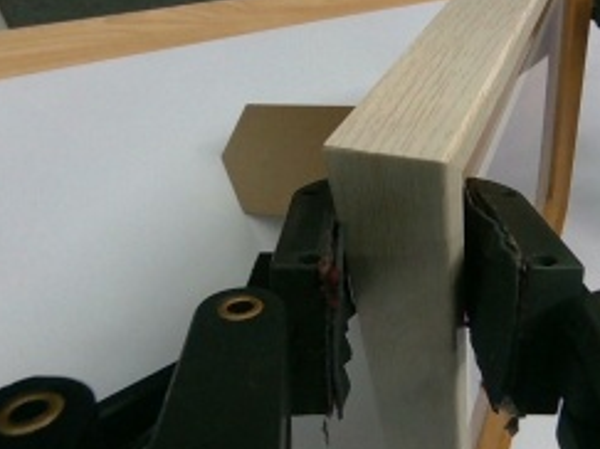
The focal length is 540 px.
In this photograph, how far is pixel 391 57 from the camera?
0.443 meters

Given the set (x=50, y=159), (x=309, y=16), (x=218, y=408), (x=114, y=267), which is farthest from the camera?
(x=309, y=16)

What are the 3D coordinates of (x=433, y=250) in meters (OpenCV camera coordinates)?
(0.022, 0.004, 0.086)

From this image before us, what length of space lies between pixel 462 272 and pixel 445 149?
2.4 centimetres

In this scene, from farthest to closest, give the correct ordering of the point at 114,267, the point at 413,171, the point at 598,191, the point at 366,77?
the point at 366,77, the point at 598,191, the point at 114,267, the point at 413,171

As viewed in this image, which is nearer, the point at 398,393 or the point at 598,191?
the point at 398,393

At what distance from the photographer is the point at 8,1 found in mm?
1446

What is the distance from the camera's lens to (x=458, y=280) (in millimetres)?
90

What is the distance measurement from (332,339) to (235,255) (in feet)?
0.696

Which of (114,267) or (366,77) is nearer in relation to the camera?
(114,267)

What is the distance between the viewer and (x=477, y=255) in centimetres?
8.8

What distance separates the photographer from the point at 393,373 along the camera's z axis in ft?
0.352

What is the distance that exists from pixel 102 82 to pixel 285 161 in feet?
0.493

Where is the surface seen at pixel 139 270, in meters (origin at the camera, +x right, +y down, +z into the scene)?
(-0.078, 0.022, 0.275)

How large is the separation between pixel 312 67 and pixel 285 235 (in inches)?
13.80

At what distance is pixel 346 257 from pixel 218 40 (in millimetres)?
362

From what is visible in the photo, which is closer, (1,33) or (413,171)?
(413,171)

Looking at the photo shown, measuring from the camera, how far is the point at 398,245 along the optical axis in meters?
0.088

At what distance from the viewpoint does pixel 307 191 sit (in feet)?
0.334

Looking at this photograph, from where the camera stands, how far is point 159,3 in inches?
61.05

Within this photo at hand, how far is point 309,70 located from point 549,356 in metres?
0.365

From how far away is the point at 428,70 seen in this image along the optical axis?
0.327 ft

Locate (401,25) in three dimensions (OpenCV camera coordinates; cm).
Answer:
(9.4, -18.4, 48.4)
